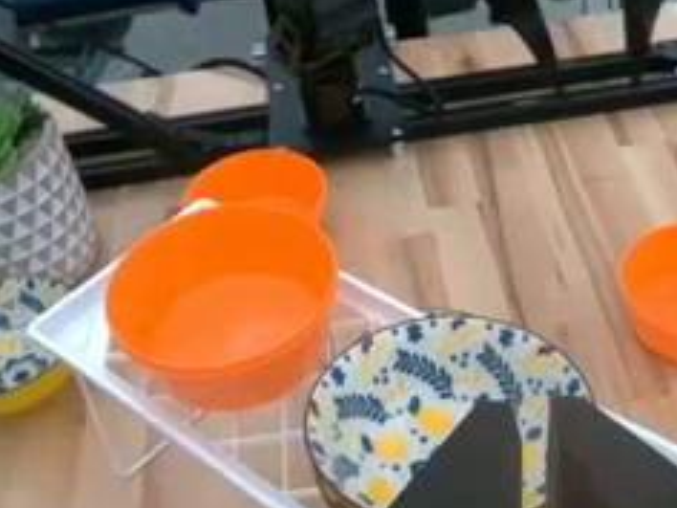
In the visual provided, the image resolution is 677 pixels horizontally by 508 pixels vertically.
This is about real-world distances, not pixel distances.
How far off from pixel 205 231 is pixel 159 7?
1.408m

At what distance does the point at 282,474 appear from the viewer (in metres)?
0.459

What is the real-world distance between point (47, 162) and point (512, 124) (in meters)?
0.414

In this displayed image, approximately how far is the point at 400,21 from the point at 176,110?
1.093 feet

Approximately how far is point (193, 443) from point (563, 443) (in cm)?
39.5

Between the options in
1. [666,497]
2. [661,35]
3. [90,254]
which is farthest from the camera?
[661,35]

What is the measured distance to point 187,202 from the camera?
809 millimetres

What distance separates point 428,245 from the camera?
2.543ft

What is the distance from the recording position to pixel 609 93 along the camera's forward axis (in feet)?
2.878

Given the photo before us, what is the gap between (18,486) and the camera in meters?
0.660

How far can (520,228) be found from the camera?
77.6 centimetres

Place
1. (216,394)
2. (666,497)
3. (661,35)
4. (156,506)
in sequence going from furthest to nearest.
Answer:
(661,35), (156,506), (216,394), (666,497)

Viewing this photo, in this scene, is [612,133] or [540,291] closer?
[540,291]

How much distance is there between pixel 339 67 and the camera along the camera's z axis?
0.841 meters

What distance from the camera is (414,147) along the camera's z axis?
0.877 metres

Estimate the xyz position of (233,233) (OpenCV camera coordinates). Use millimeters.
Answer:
(-57, -11, 538)

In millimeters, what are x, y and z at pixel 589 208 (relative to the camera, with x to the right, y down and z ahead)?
(216, -39, 782)

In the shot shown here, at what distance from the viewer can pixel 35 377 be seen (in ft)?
2.183

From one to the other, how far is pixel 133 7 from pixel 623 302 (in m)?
1.377

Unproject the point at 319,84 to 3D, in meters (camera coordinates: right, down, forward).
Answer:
(-0.014, -0.151, 0.846)

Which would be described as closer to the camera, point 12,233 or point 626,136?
point 12,233

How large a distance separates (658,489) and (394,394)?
355mm

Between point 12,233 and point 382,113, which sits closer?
point 12,233
